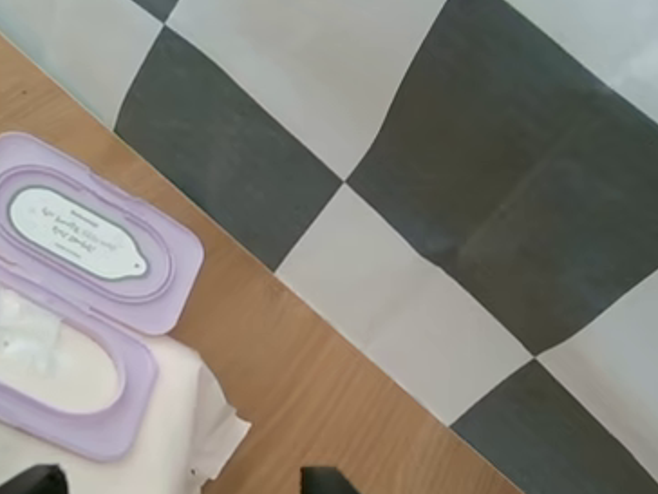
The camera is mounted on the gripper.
Input: Does the spot at (281, 299) sit beyond the 20 cm mark from the camera?
Output: yes
Input: Is the spot at (568, 26) or is the spot at (284, 78) the farther one from the camera?
Output: the spot at (284, 78)
Input: What distance separates the spot at (201, 91) from the spot at (400, 324)? A rough figure will do.
Output: roughly 20 cm
Input: Estimate depth: the spot at (85, 142). A rough figure will do.
Output: roughly 47 cm
Input: I'm checking: the spot at (331, 104) further than 21 cm from the camera?
Output: yes
Input: So how far away from us is the spot at (201, 91) in this picture? A rough figure will do.
Output: roughly 46 cm
Input: Distance from the spot at (568, 26) to the spot at (331, 104)? A rough figure will do.
Output: roughly 15 cm
Input: How far is the spot at (281, 299) from the spot at (85, 142)? A rough figure will do.
Output: roughly 17 cm
